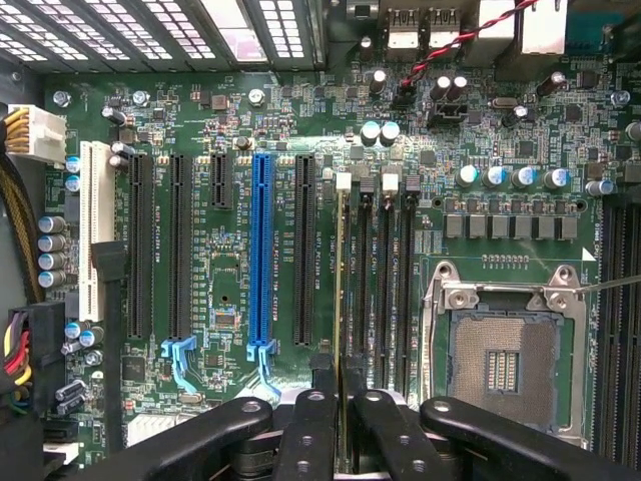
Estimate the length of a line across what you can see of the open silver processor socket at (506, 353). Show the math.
Physical size ~ 7.7 cm
Endpoints: (421, 350), (585, 356)
Size in the image = sqrt((585 - 421)**2 + (356 - 350)**2) = 164 px
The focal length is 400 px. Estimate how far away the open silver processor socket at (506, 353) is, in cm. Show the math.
Distance = focal length * physical size / size in the image = 400 * 7.7 / 164 = 18.8 cm
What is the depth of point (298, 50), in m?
0.174
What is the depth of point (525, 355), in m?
0.186
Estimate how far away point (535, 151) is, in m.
0.186
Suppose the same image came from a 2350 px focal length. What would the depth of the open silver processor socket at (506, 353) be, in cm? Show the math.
Distance = focal length * physical size / size in the image = 2350 * 7.7 / 164 = 110.3 cm
